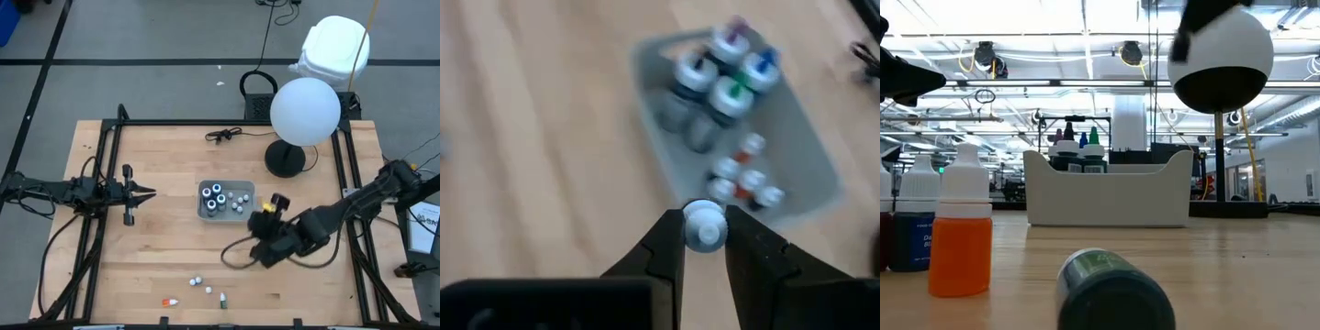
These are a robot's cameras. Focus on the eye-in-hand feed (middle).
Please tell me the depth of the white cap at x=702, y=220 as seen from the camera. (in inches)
Roughly 3.6 in.
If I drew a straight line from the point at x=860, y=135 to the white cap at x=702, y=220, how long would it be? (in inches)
Roughly 15.4 in.
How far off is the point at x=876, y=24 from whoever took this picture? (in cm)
Roughly 44.1 cm.
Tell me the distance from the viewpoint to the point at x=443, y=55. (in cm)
Roughly 31.5 cm.
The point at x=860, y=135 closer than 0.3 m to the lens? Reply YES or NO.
NO.
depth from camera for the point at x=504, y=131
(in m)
Roughly 0.299 m.
